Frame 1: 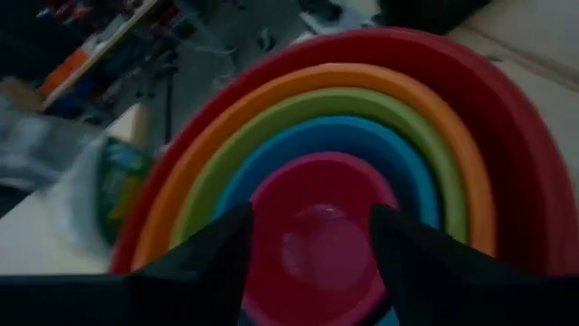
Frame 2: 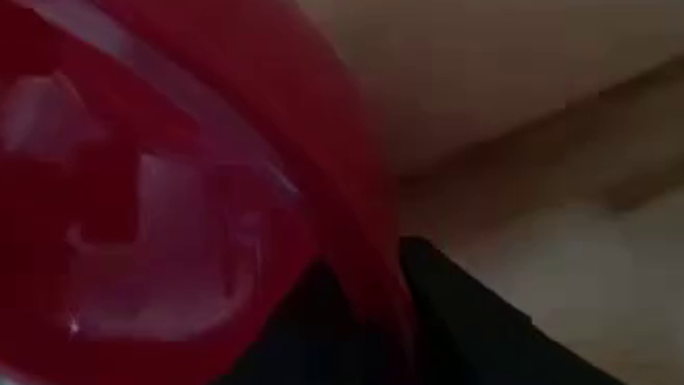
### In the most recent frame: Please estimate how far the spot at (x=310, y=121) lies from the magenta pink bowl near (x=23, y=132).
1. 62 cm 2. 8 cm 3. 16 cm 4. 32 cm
2. 8 cm

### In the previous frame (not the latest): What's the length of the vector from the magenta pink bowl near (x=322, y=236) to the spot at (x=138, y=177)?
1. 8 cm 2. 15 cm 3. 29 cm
2. 15 cm

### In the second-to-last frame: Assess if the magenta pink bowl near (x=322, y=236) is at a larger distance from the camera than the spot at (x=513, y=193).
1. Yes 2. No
1. Yes

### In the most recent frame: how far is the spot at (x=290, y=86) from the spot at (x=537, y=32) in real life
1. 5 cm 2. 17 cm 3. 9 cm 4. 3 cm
1. 5 cm

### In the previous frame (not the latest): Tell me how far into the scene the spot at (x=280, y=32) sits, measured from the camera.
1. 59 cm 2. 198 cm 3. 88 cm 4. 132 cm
2. 198 cm

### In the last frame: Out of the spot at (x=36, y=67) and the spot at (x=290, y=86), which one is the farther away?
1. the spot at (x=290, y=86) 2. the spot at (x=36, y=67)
2. the spot at (x=36, y=67)

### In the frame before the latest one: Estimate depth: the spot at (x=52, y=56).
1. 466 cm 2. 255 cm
2. 255 cm

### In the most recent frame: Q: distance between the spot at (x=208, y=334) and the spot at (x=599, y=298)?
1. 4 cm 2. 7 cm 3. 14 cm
2. 7 cm

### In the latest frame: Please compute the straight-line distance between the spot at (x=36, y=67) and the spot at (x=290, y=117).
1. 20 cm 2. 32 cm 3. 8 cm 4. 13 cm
3. 8 cm

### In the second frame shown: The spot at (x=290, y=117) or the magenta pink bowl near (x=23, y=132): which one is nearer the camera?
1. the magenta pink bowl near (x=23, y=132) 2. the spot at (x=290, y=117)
2. the spot at (x=290, y=117)

